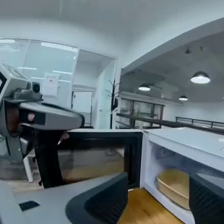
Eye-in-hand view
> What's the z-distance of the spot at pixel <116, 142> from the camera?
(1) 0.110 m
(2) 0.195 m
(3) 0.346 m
3
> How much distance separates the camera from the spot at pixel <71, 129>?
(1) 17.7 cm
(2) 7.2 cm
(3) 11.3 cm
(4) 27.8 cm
1
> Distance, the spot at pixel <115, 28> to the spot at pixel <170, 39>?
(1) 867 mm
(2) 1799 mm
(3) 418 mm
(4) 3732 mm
2
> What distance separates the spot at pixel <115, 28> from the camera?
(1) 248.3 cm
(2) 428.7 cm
1
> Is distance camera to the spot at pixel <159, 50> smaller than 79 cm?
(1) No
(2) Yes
1
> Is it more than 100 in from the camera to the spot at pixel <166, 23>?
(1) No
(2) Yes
1
